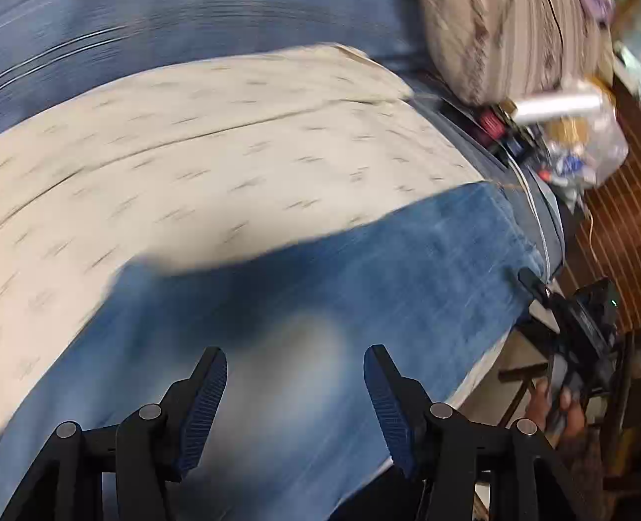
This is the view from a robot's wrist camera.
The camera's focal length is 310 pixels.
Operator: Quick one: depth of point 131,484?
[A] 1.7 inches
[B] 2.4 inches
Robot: [A]
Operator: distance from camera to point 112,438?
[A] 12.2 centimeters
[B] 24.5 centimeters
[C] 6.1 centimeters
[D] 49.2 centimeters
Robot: [C]
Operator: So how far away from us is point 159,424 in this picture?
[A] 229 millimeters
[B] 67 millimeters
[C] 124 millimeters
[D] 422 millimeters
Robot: [B]
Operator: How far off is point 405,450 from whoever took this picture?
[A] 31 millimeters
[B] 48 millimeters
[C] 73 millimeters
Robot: [C]
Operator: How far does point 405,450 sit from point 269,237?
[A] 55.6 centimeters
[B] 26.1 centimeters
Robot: [B]
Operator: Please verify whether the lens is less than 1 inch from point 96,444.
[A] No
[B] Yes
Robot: [A]
